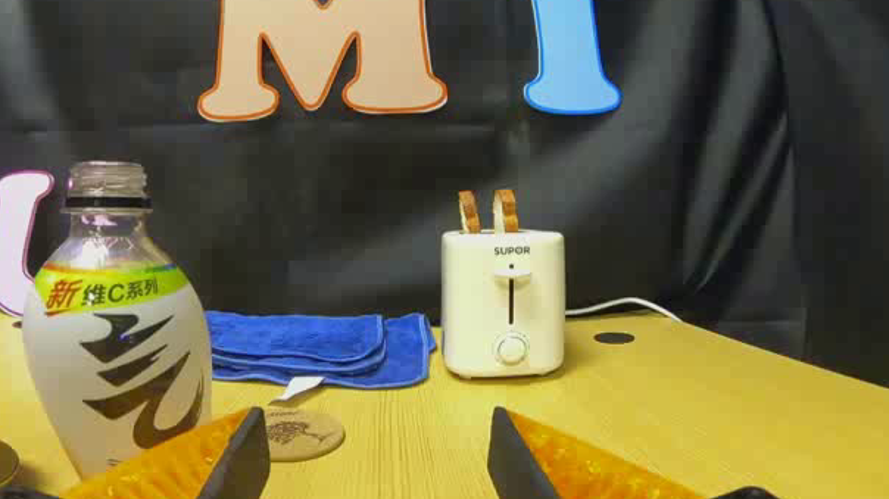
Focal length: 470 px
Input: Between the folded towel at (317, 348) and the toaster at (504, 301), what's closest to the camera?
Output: The toaster.
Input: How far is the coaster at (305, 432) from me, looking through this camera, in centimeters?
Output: Approximately 31.7 centimeters.
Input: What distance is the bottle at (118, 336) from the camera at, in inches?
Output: Approximately 4.7 inches.
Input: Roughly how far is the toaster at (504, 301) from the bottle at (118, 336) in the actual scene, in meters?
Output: Approximately 0.351 meters.
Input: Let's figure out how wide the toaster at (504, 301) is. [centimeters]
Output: Approximately 11.6 centimeters.
